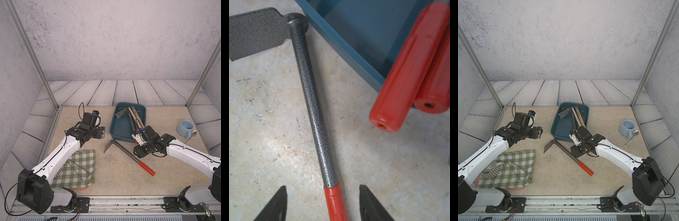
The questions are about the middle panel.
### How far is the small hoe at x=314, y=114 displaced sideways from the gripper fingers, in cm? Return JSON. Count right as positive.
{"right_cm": -1.6}

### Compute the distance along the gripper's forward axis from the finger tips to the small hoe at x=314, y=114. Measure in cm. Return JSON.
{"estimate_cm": 9.5}

